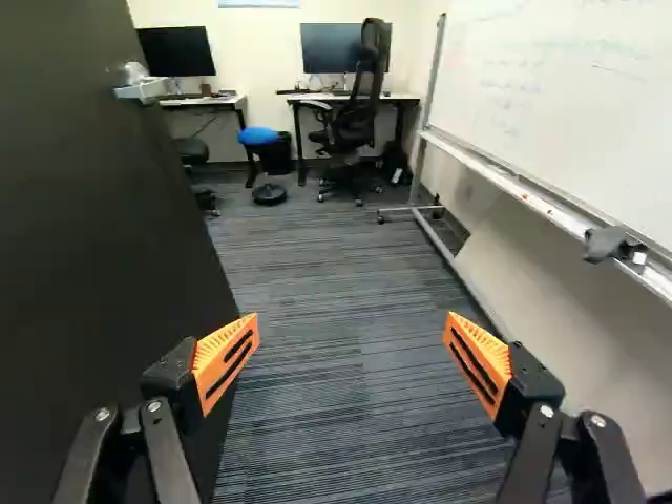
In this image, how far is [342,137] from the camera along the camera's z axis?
202.2 cm

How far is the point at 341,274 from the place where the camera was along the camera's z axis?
159.3cm

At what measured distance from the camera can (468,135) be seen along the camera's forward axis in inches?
48.11

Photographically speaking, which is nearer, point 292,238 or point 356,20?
point 292,238

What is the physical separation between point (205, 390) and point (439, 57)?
6.254 ft

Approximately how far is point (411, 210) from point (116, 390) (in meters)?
2.014

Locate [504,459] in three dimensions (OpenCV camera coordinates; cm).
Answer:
(55.7, 68.4, 85.0)

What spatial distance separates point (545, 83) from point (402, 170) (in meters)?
1.966

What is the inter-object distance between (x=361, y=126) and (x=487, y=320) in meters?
1.730

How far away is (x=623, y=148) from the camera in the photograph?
598 mm

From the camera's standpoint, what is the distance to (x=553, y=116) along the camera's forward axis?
2.547 ft

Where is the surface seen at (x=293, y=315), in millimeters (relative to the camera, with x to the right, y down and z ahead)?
(-272, 280, 1334)

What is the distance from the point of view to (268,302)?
1.403 metres

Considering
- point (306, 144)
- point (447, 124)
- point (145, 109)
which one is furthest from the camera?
point (306, 144)

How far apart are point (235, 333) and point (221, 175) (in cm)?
326.2

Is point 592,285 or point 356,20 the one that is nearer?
point 592,285

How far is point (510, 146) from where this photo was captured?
0.967m

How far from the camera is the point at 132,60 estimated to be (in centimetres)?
48.9

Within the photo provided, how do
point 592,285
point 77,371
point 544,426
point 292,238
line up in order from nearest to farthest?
point 544,426, point 77,371, point 592,285, point 292,238

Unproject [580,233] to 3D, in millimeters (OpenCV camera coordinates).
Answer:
(656, -82, 684)

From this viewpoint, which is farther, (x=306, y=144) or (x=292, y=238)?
(x=306, y=144)

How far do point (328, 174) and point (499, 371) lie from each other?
2.948m

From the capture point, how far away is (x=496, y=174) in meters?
1.024
